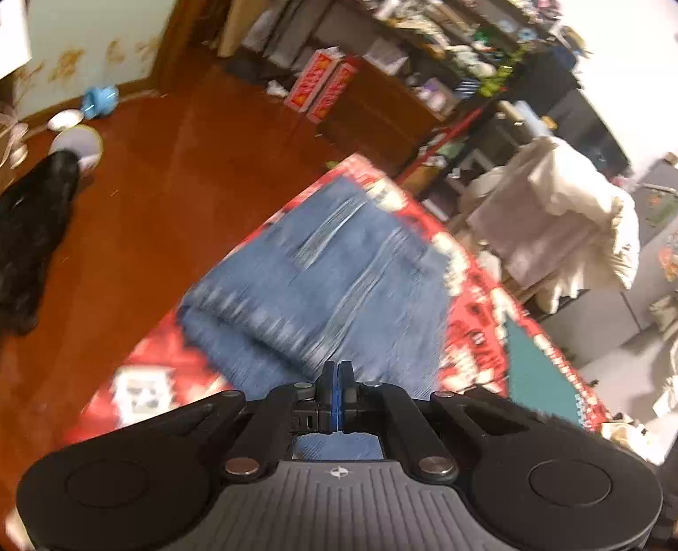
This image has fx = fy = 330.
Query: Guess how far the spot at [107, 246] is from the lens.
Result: 68.4 centimeters
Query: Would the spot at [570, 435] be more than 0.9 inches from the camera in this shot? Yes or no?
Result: yes
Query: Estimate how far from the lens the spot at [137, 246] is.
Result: 73.6 centimeters
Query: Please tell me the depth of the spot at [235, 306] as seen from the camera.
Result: 18.3 centimeters
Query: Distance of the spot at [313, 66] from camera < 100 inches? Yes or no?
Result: yes
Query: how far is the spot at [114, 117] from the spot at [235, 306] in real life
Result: 126.3 centimeters
